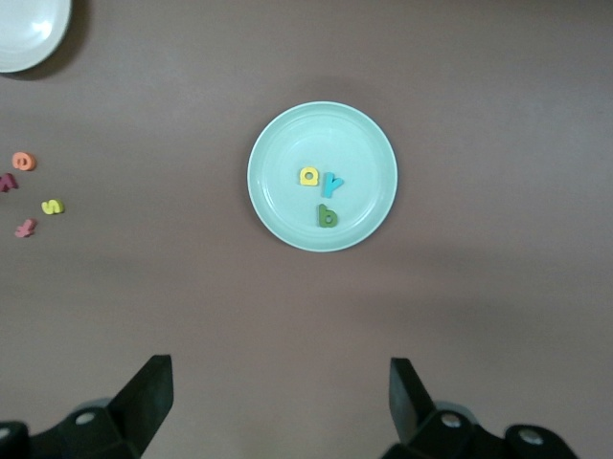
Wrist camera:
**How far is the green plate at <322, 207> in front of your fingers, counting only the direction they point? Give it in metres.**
0.363

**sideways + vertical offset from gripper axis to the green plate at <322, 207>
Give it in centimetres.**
right: 3.3, then up: 5.0

